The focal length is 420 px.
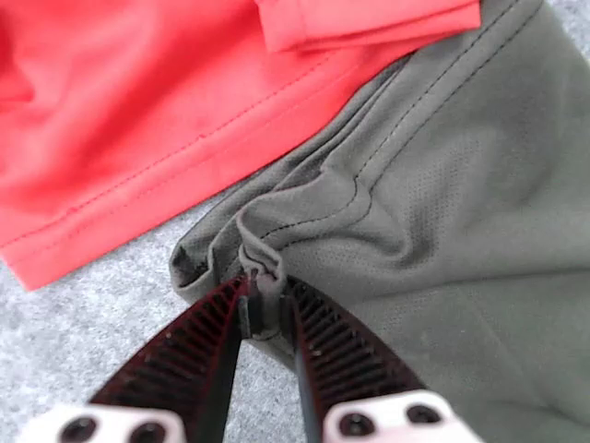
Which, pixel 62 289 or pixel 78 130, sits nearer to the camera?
pixel 78 130

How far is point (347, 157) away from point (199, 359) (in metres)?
0.072

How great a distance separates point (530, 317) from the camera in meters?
0.150

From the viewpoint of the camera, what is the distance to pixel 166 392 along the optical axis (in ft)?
0.271

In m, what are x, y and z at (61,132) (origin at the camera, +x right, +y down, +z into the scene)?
(-0.059, -0.022, 0.113)

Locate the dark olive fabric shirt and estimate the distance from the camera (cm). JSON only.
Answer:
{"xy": [443, 185], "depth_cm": 13.2}

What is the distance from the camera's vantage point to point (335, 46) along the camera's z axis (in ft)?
0.362

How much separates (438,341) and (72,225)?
129mm

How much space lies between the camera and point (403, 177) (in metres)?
0.133

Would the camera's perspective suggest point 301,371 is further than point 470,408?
No

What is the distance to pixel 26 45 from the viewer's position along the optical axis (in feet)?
0.368

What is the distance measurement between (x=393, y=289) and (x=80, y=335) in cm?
11.3

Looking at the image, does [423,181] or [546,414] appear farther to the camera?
[546,414]

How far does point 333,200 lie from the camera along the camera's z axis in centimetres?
13.0

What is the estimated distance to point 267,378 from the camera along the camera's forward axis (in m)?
0.166

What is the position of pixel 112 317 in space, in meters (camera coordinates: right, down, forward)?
(-0.062, 0.037, 0.152)

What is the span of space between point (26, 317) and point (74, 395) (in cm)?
3.5

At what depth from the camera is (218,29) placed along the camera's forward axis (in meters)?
0.106
